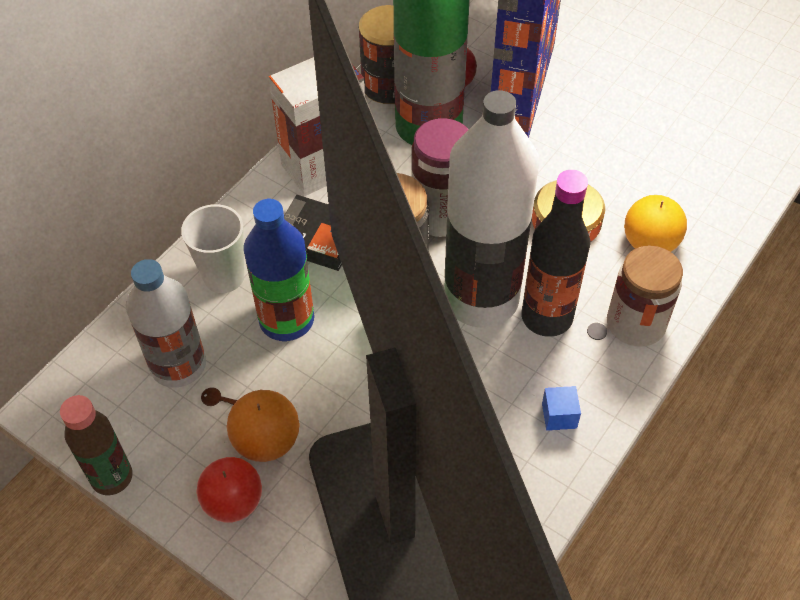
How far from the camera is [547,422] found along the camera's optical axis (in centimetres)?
112.6

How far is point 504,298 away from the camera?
3.853 feet

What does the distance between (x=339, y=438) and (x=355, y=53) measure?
1.21 m

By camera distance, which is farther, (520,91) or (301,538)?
(520,91)

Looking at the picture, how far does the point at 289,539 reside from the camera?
3.511 feet

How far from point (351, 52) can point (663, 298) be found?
1.19 metres

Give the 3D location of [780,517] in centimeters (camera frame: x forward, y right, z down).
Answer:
(181.0, 64.5, 36.9)

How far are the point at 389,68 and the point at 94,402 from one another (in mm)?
553

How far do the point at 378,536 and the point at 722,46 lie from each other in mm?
855

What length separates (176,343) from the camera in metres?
1.11

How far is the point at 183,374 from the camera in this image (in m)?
1.15

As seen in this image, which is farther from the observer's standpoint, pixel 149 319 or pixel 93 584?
pixel 93 584

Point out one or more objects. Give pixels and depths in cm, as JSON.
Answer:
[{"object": "bottle", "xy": [489, 215], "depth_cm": 104.9}, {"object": "key", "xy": [214, 397], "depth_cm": 116.1}]

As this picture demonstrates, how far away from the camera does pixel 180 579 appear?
1758mm

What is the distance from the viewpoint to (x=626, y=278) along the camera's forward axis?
3.683 ft

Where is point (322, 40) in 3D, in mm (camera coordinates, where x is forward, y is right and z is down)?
(843, -61, -205)

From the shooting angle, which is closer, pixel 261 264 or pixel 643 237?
pixel 261 264

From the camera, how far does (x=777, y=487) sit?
184.2 centimetres
